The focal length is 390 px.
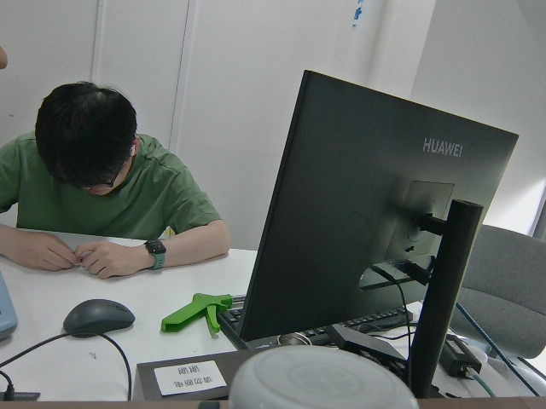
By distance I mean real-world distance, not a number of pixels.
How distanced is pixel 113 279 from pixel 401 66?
153.8 centimetres

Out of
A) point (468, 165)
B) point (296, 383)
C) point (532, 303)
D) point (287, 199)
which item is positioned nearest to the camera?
point (296, 383)

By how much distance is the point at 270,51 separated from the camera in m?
2.16

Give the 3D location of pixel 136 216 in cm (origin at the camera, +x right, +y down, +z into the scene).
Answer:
(-36.2, 3.4, 104.2)

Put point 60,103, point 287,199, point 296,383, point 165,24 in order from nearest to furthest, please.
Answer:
1. point 296,383
2. point 287,199
3. point 60,103
4. point 165,24

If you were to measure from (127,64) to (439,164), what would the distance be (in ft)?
6.10

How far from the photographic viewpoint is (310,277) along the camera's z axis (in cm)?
49.1

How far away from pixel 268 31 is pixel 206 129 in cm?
62.5

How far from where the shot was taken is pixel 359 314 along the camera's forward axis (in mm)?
586

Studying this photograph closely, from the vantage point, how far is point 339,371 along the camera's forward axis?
0.15 meters

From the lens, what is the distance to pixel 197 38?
80.66 inches

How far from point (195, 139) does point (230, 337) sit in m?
1.65

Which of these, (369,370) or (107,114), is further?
(107,114)

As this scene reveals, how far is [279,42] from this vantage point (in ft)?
7.09

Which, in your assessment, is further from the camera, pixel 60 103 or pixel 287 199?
pixel 60 103

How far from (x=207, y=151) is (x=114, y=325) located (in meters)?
1.66

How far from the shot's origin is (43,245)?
0.79 m

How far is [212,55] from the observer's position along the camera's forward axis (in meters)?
2.09

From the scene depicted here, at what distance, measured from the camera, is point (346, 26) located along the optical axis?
2227mm

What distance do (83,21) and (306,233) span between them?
196.4 cm

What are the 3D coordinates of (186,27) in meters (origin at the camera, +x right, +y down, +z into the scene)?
(-0.449, -0.901, 2.021)

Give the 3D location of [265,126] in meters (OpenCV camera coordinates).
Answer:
(-0.048, -0.442, 2.271)

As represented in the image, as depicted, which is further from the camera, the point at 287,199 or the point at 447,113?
the point at 447,113
